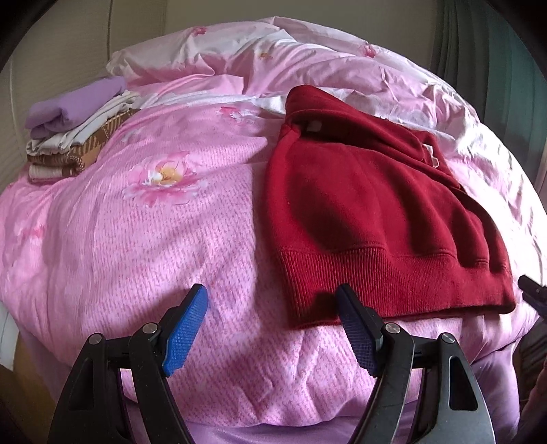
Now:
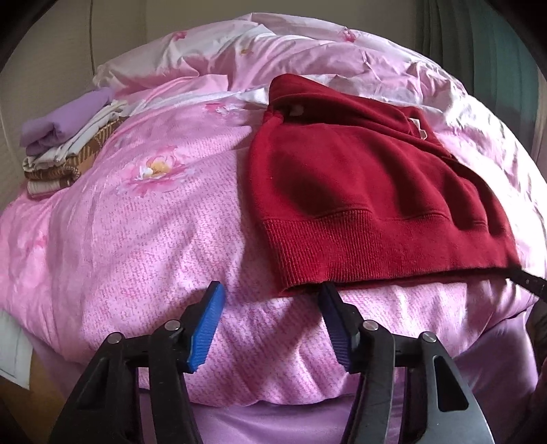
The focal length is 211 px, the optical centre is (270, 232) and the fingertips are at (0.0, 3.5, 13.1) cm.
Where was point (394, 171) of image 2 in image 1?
[408, 204]
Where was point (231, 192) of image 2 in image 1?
[246, 214]
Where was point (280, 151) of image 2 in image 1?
[297, 173]
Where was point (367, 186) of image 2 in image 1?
[382, 220]
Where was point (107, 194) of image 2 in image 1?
[112, 196]
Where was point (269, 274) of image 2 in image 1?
[281, 305]
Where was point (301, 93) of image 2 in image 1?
[321, 109]
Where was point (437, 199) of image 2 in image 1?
[446, 237]
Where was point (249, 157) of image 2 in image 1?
[266, 176]
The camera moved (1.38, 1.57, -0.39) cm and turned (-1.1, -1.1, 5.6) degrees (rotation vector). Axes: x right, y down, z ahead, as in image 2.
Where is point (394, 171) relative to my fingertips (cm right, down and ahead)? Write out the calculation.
Match in image 1: (408, 204)
Lens distortion: too large to triangulate
Estimated depth ≈ 16.6 cm
Right of the camera ≈ 11.6 cm
Down from the camera ≈ -5.7 cm
Offset = (right, down, depth) - fingertips = (11.6, -5.7, 16.6) - (0.0, 3.5, 13.1) = (11.6, -9.2, 3.5) cm
Between the fingers? no
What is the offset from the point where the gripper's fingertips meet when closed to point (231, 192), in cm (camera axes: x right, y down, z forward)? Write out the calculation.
Match in image 1: (246, 214)
Lens distortion: too large to triangulate
Estimated depth ≈ 15.5 cm
Right of the camera = (x - centre x) · depth / focal length = (231 - 270) · 15.5 / 211 = -2.9 cm
Down from the camera = (y - centre y) · depth / focal length = (192 - 232) · 15.5 / 211 = -2.9 cm
Offset = (right, down, depth) - fingertips = (-2.9, -2.9, 15.5) - (0.0, 3.5, 13.1) = (-2.9, -6.4, 2.4) cm
Between the fingers? no
